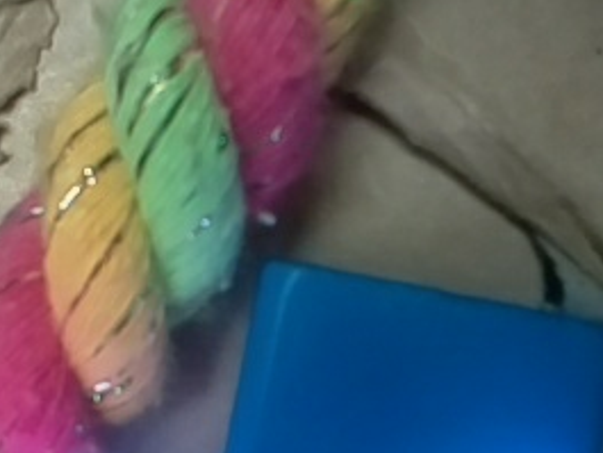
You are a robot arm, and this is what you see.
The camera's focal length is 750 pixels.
Question: What's the depth of the point at (463, 217) in this frame? Round it.
Answer: The point at (463, 217) is at a depth of 0.08 meters.

Question: Tell me the distance from the camera to the point at (476, 71). Round it.
Answer: The distance from the camera to the point at (476, 71) comes out to 0.08 meters.

Question: what depth is the point at (501, 281) at
Round it.
Answer: The point at (501, 281) has a depth from the camera of 0.08 meters.

Question: If I'm looking through this camera, how far away is the point at (447, 180)? Round it.
Answer: The depth of the point at (447, 180) is 0.08 meters.

Question: Between the point at (367, 226) and the point at (476, 71), how far is it? Round it.
Answer: distance from the point at (476, 71) to the point at (367, 226) is roughly 0.02 meters

Question: Tell me the distance from the camera to the point at (465, 23). Round it.
Answer: Along the camera's viewing axis, the point at (465, 23) is 0.08 meters out.

Question: Depth of the point at (358, 297) from the viewer? Round it.
Answer: Measured from the camera, the point at (358, 297) is 0.07 meters away.

